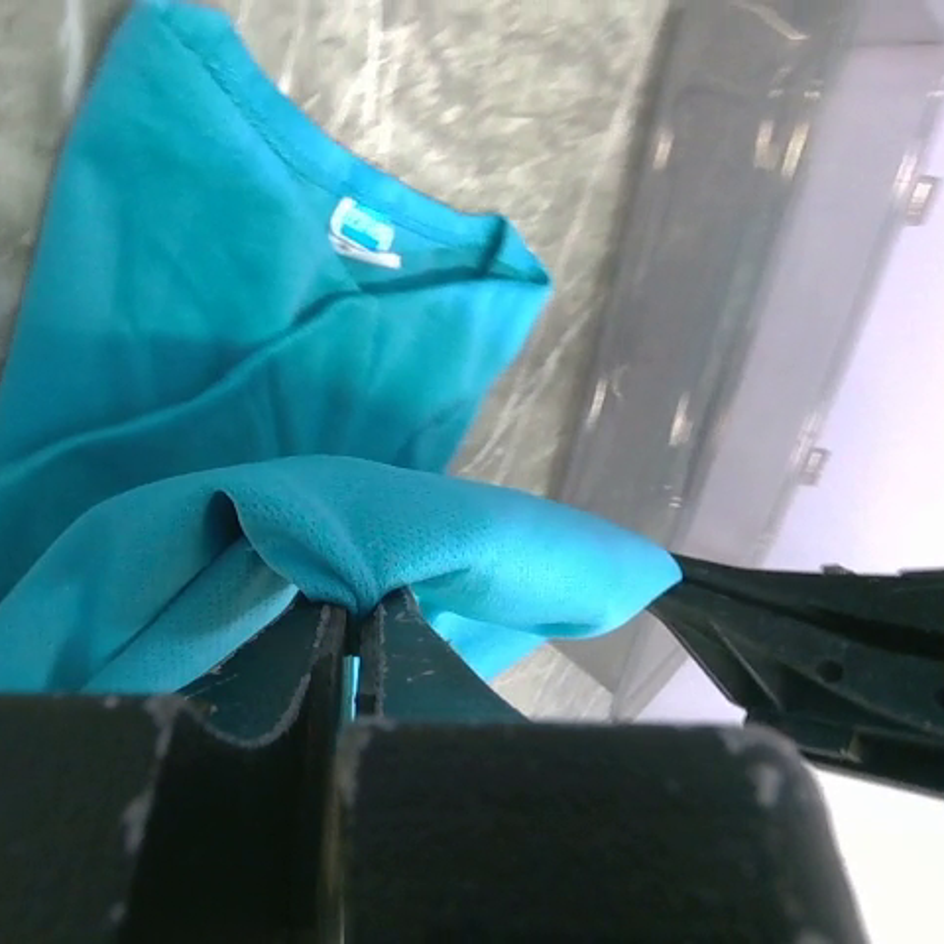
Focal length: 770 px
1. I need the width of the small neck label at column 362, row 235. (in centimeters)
I'd put it at 1.7 cm.
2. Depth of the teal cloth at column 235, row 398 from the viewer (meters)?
0.233 m from the camera.
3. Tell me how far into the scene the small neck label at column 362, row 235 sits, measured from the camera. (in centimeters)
Close to 25.8 cm.
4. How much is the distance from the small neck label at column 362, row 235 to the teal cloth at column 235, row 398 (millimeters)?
I get 73 mm.
